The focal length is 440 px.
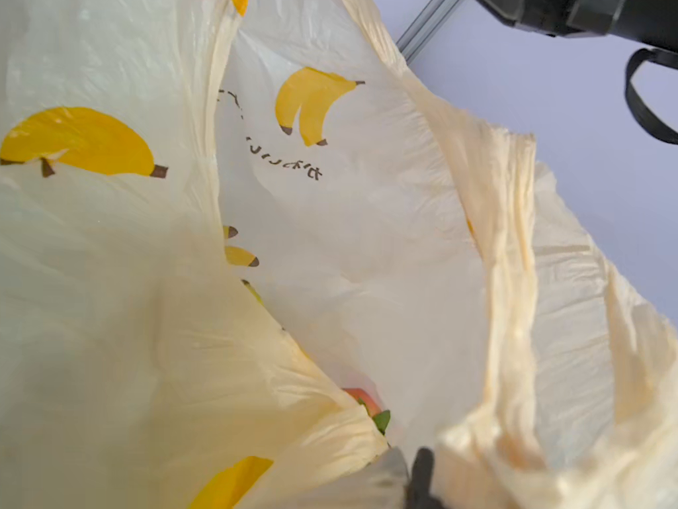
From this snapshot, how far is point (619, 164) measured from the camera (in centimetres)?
58.1

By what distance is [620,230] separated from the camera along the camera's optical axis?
1.944ft

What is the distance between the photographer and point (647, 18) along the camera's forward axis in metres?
0.132

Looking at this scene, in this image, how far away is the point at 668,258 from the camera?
0.554m

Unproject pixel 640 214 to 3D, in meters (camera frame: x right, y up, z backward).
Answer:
(0.429, 0.053, -0.571)

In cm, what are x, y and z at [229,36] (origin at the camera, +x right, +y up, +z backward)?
(-4.5, 8.6, -19.2)

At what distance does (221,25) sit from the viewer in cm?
18.7

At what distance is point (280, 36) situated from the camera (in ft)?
0.672

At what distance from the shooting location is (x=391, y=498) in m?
0.081

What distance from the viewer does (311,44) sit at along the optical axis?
205mm

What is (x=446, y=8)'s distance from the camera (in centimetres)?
72.4
